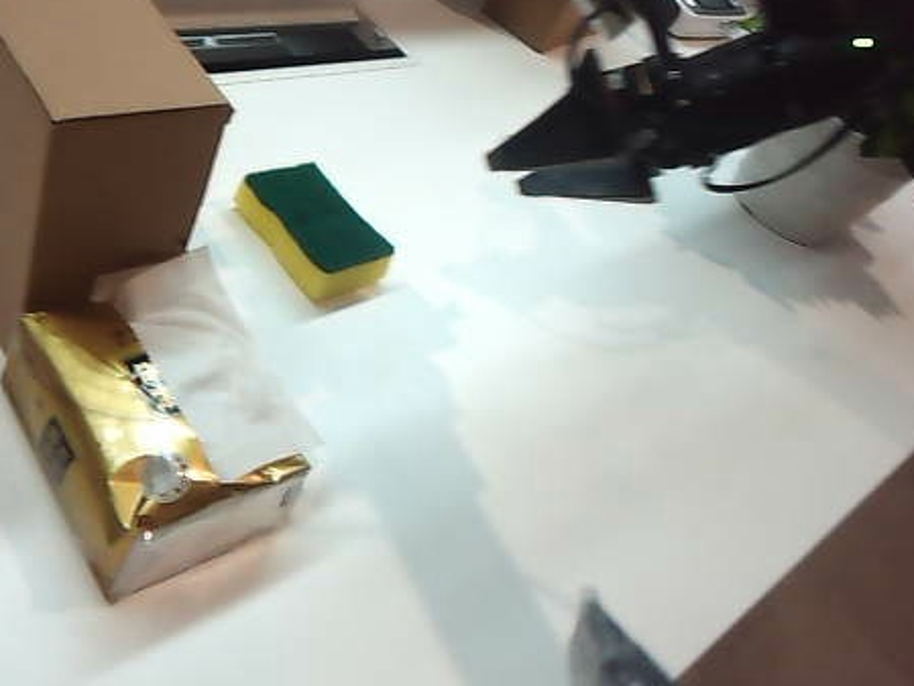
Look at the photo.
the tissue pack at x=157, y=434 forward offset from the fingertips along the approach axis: 0.270 m
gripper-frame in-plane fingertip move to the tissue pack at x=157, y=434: left: 0.072 m, then down: 0.196 m
